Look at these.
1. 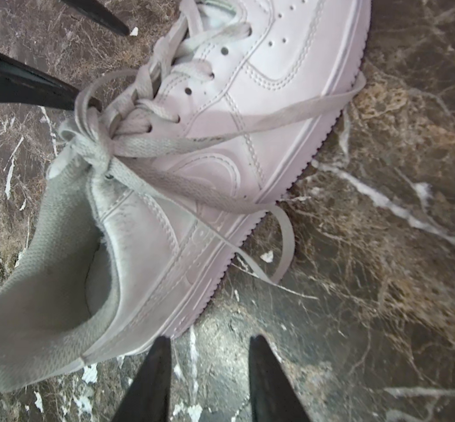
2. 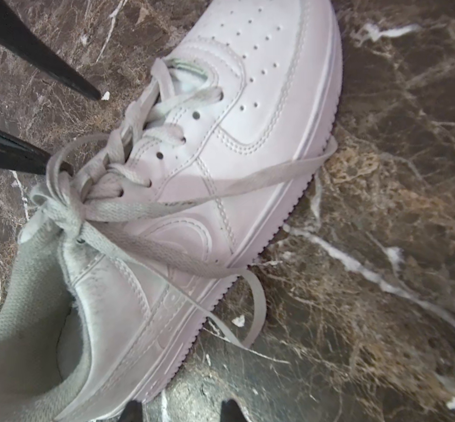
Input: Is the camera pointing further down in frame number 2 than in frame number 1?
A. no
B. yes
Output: A
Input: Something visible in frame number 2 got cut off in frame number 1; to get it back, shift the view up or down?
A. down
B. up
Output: B
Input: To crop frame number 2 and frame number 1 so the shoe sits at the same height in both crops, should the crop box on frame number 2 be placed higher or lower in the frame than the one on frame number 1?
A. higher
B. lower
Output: B
